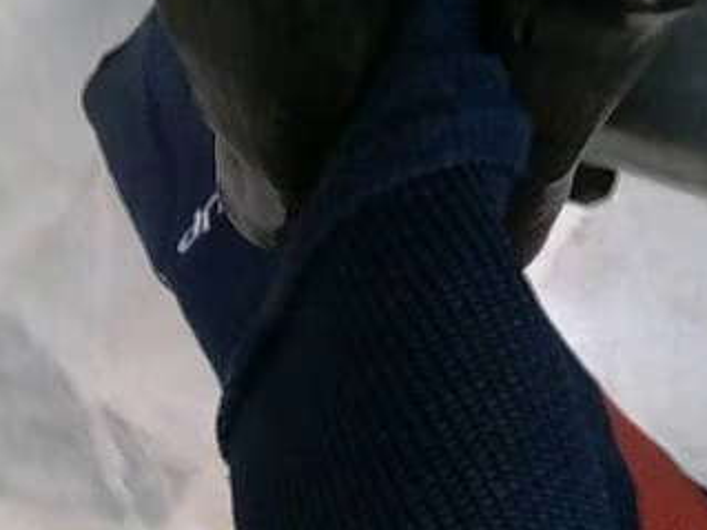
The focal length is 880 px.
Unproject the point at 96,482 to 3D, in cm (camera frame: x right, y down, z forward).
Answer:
(-25.5, 21.5, 86.6)

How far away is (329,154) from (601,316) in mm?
858

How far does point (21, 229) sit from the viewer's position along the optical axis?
31.70 inches

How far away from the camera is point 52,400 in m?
0.841

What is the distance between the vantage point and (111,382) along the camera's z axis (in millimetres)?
846

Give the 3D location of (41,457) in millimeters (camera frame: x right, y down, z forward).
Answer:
(-305, 188, 852)

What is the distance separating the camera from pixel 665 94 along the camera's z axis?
32.7 centimetres

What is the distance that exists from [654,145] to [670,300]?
59.5 cm

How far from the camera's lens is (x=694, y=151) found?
1.063ft

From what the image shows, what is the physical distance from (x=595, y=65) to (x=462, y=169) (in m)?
0.014

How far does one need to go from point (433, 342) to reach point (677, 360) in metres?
0.909

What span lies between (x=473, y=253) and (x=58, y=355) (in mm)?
831

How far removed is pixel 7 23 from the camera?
2.489 feet

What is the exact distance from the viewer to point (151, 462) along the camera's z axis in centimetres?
86.9

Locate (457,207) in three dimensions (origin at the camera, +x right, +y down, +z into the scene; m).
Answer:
(0.007, -0.004, 0.059)

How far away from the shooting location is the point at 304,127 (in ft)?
0.215

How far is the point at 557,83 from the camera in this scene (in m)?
0.066
